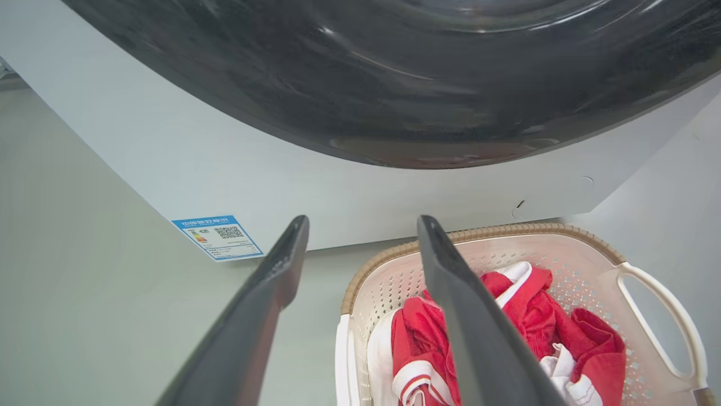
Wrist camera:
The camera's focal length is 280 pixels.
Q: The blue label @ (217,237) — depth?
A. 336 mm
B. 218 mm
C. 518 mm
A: A. 336 mm
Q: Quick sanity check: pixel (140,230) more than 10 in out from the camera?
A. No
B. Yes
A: B. Yes
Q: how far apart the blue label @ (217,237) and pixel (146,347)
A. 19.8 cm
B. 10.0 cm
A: A. 19.8 cm
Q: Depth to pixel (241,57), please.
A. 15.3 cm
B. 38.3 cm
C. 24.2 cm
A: A. 15.3 cm
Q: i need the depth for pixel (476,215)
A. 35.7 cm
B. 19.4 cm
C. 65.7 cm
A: A. 35.7 cm
